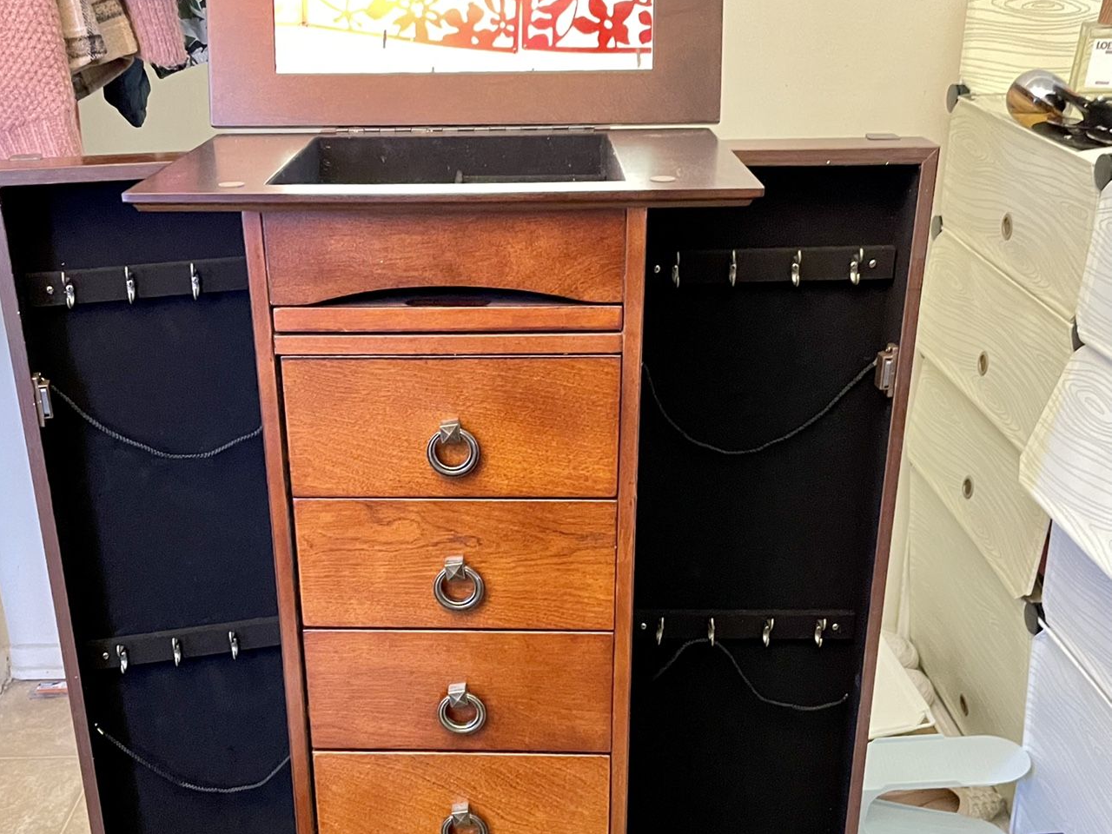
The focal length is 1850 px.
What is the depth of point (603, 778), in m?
1.50
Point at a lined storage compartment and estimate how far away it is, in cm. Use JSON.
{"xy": [159, 550], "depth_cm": 163.8}
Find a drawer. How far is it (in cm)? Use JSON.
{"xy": [444, 254], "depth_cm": 135.5}
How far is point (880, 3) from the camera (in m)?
2.18
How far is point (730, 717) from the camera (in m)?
1.71
